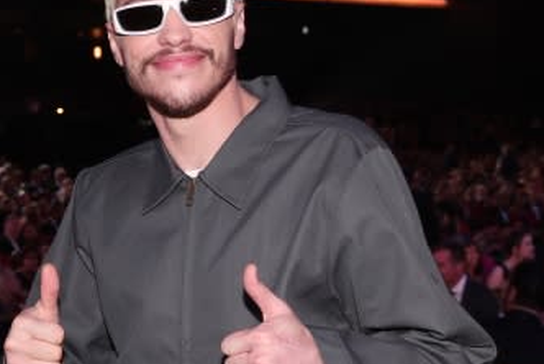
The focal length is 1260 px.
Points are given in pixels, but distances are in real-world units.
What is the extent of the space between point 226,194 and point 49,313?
0.30 meters

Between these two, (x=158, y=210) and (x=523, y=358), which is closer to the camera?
(x=158, y=210)

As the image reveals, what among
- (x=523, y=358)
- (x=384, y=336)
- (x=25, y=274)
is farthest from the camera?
(x=25, y=274)

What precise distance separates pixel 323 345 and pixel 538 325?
4.43m

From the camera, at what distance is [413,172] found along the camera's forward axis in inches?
786

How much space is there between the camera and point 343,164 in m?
1.76

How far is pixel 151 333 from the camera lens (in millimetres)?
1775

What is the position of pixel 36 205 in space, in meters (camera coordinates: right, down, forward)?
(-2.54, 0.26, 13.57)

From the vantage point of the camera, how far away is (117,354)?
1885mm

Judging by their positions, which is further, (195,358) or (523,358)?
(523,358)

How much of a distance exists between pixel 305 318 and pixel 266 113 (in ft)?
1.06

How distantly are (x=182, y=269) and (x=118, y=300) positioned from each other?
13 cm

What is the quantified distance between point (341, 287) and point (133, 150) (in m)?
0.47

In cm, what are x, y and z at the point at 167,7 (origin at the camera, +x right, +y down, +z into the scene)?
(-15, -25, 183)

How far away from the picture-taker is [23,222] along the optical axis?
1242 centimetres

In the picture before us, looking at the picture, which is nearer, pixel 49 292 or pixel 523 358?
pixel 49 292

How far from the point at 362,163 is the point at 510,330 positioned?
4.21 meters

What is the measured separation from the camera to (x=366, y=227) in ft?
5.58

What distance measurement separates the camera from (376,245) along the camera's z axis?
1692 millimetres

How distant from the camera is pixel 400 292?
168 centimetres

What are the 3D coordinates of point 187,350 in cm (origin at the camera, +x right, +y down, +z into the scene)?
(-12, 23, 174)

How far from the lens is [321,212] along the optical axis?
5.71ft

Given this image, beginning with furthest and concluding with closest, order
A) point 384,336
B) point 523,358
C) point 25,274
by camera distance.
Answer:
point 25,274, point 523,358, point 384,336
